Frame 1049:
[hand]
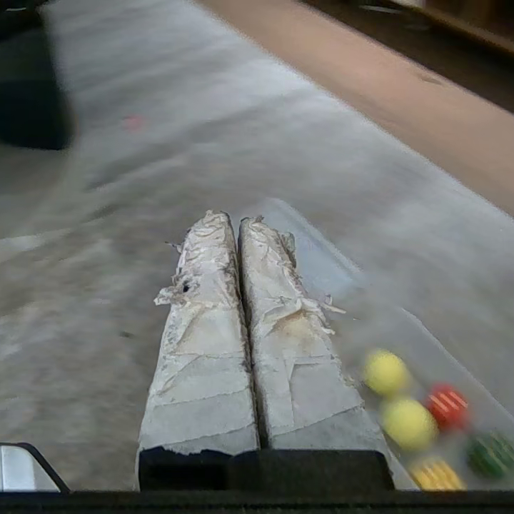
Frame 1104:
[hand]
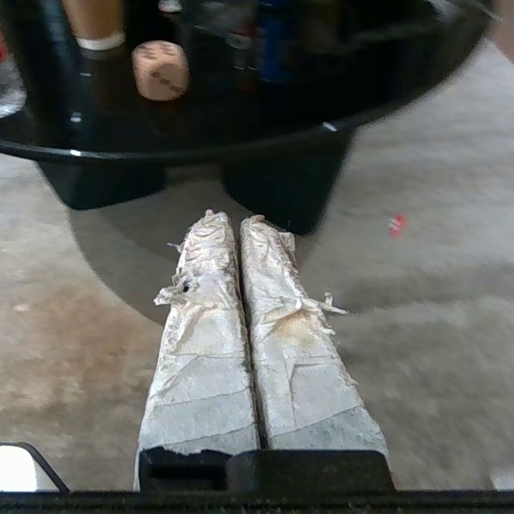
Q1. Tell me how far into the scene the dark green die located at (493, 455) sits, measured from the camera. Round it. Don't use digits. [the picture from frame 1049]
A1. Sixty-one centimetres.

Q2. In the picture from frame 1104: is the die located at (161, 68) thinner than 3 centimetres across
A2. Nope.

